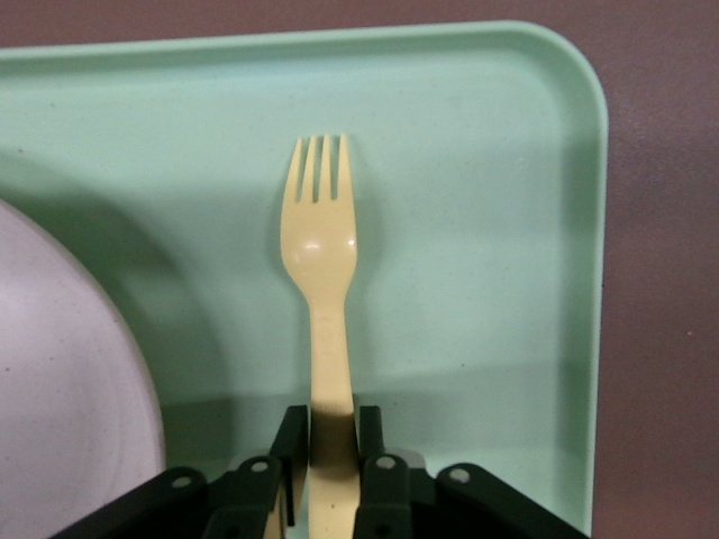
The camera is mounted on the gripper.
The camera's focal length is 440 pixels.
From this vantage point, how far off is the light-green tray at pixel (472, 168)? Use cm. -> about 15.0 cm
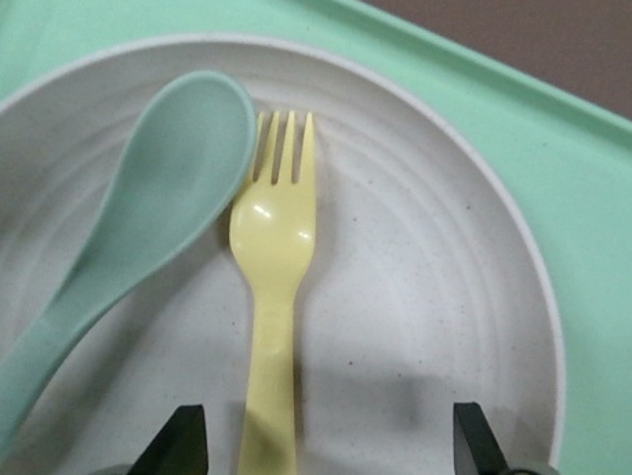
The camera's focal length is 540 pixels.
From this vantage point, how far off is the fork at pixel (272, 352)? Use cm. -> about 16.4 cm
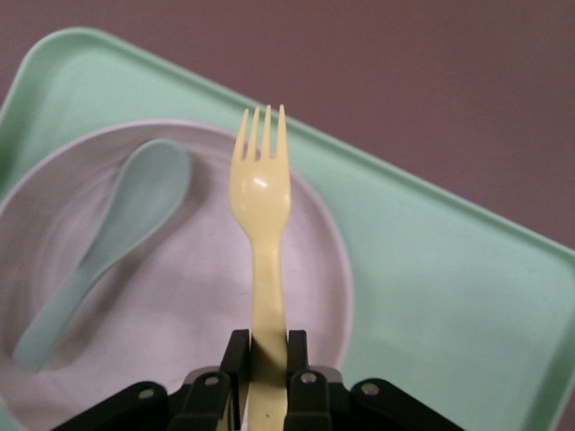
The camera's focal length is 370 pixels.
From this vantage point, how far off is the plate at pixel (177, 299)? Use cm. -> about 21.5 cm
